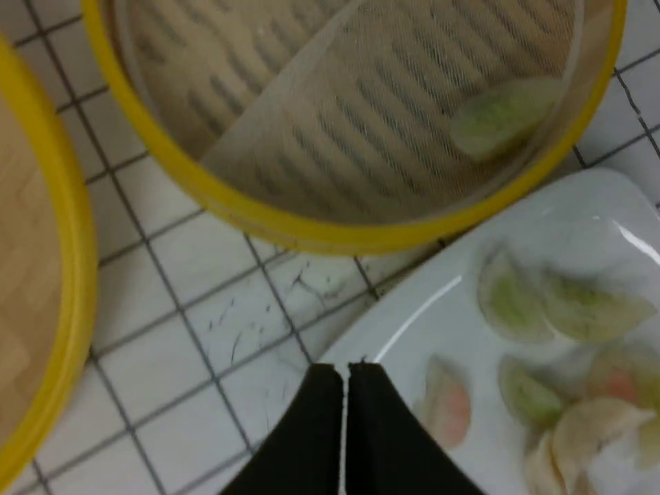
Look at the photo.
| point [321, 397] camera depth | 4 inches |
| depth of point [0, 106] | 10 inches |
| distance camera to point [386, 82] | 13 inches |
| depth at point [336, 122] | 13 inches |
